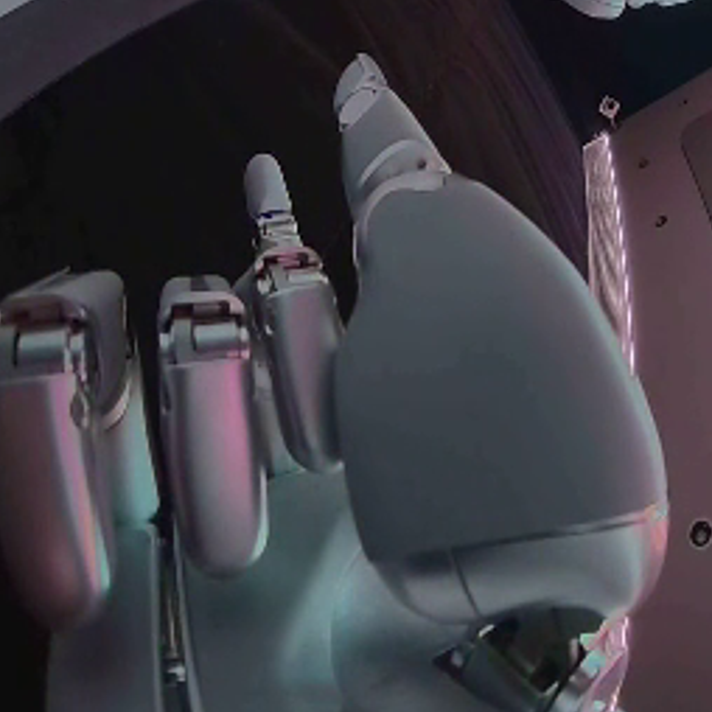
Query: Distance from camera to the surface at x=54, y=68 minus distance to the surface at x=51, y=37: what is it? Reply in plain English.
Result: Estimated 0.025 m.
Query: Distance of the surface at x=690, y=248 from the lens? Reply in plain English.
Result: It's 1.327 m away.
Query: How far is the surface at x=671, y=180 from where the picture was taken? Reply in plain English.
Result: That's 1.524 m.
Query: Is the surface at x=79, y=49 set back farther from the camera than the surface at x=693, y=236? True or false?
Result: False
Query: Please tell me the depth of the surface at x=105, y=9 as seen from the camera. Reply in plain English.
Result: Somewhere near 0.189 m.
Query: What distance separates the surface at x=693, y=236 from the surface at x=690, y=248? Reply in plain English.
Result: It comes to 0.059 m.
